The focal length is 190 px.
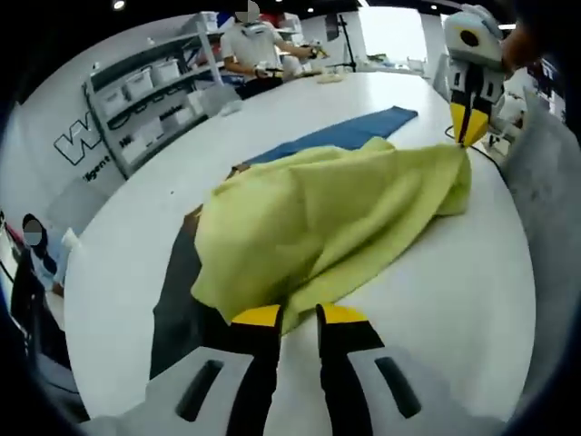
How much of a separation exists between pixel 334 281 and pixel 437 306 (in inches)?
3.44

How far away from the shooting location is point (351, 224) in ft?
0.49

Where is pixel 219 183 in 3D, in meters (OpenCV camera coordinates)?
(-0.127, -0.059, 0.306)

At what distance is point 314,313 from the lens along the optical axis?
5.14 inches

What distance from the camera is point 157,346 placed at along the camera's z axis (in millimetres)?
119

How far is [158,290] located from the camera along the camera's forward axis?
0.569ft

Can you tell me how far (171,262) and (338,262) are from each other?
191mm

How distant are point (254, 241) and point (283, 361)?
8.9cm

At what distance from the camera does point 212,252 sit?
0.11 metres

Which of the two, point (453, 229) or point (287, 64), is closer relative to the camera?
point (453, 229)

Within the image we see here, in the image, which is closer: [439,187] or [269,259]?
[269,259]

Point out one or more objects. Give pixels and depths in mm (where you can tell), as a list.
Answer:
- table (454,291)
- yellow garment (318,218): 141 mm
- template (349,133): 330 mm
- person (253,45)

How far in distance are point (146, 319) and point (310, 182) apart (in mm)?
225

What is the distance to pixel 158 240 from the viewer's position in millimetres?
239

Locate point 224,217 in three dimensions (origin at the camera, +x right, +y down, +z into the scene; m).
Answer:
(-0.046, 0.000, 0.123)

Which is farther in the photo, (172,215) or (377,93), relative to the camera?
(377,93)

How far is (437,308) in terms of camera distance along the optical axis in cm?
10.4

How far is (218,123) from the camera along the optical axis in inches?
28.58
